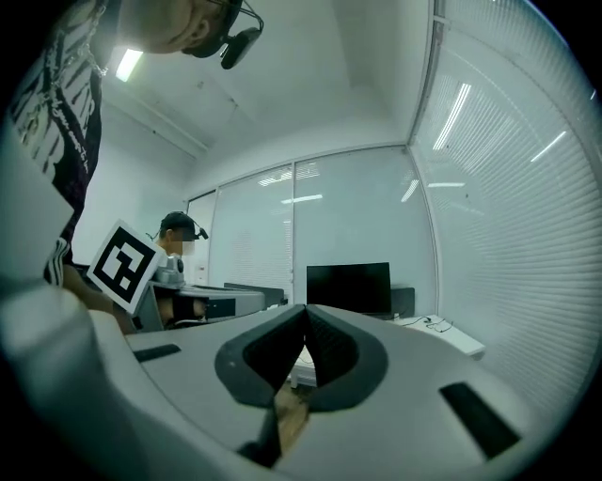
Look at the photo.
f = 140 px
(1) How far off is the point at (269, 229) from whoever took this picture?
Solution: 148 centimetres
(2) Where in the image can you see the monitor?
Solution: (348, 287)
